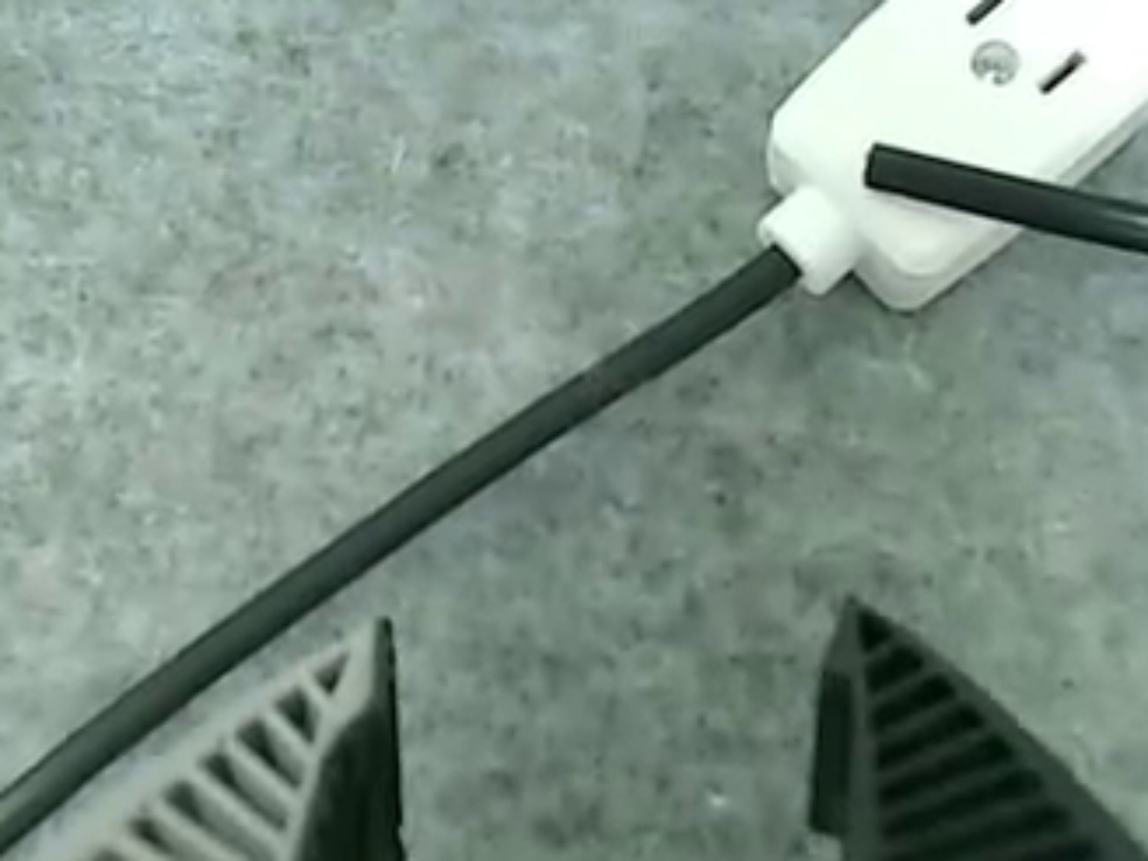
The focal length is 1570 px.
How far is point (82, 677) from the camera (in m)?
0.174
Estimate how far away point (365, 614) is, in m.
0.179
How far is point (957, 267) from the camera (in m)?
0.189
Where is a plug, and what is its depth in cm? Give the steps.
Pixel: (1048, 33)
Edge pixels: (886, 0), (1041, 180)
Apparent size = sqrt((1041 - 886)^2 + (180 - 0)^2) = 238 px
Physical size ≈ 2.9 cm
Depth = focal length * physical size / apparent size = 1570 * 2.9 / 238 = 19.1 cm
